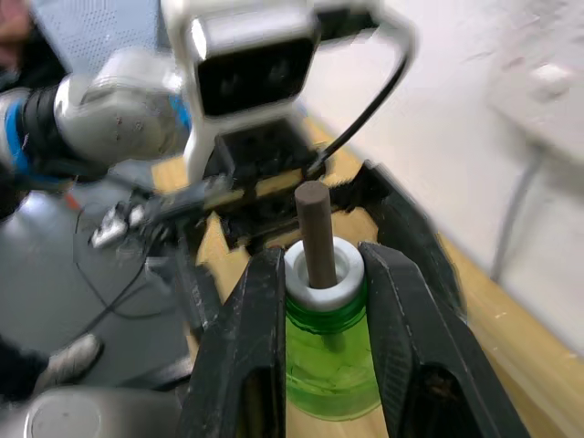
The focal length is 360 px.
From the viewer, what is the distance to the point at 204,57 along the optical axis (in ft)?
0.36

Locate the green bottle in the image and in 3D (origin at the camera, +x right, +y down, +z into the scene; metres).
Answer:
(330,360), at (0.010, 0.040, 0.098)

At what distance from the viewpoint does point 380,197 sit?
151 millimetres

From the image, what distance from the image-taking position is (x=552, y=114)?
0.20m

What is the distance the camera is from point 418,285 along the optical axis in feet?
0.24

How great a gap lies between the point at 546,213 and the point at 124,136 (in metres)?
0.30

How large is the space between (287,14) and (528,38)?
16.0 centimetres

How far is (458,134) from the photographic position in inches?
12.47

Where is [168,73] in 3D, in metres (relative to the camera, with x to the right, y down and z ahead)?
(-0.077, -0.089, 0.220)

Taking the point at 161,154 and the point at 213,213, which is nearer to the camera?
the point at 213,213

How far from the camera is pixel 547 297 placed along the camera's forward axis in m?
0.30

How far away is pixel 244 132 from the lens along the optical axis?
154 millimetres

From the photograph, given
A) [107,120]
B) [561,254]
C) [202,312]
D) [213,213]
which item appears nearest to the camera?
[202,312]

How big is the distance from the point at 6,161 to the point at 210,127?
17.1cm

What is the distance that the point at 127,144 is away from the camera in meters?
0.23

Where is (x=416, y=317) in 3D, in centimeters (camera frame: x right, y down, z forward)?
(2.3, 1.9, 6.6)

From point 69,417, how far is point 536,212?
0.43 m

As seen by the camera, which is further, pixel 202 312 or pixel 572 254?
pixel 572 254
